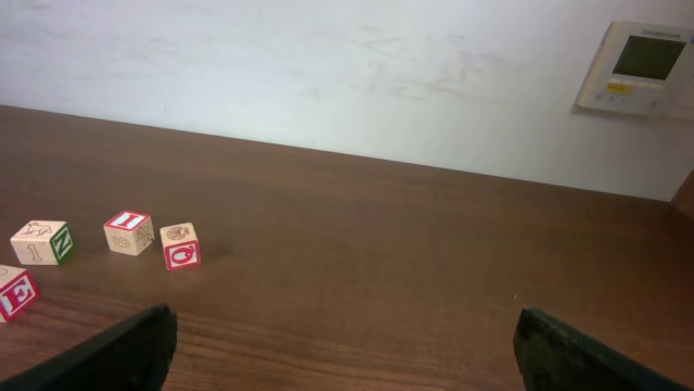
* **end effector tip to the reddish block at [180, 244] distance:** 27.7cm
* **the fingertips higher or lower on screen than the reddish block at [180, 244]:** lower
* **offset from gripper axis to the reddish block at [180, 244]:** left: 15.3cm and down: 10.7cm
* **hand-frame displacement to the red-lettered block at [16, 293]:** left: 25.4cm, down: 11.1cm and forward: 14.0cm
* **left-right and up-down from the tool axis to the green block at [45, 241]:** left: 26.5cm and down: 9.4cm
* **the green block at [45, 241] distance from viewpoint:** 30.7cm
